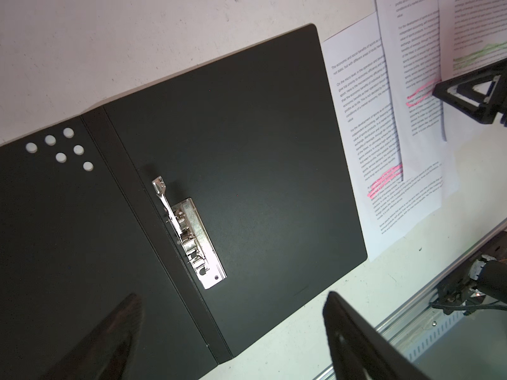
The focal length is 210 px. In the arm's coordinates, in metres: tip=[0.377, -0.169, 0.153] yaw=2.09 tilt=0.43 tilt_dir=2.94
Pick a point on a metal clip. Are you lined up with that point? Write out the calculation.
Metal clip: at (201, 255)
Where the gripper would land: (188, 219)
Gap right in the picture: about 0.013 m
Gap up in the picture: about -0.040 m
Picture right, in the arm's axes = (cos(yaw), sin(yaw)) = (cos(2.09), sin(2.09)) = (-0.496, 0.868)
Picture up, in the arm's axes = (-sin(yaw), cos(yaw)) = (-0.868, -0.496)
Move = gap right * picture right + gap up * picture up = 0.013 * (-0.496, 0.868) + (-0.040) * (-0.868, -0.496) = (0.028, 0.031) m
Target = tip + move = (0.377, -0.169) + (0.028, 0.031) = (0.405, -0.138) m
Length of the move = sqrt(0.028^2 + 0.031^2) = 0.042 m
Lined up (within 0.02 m)? 0.042 >= 0.02, so no
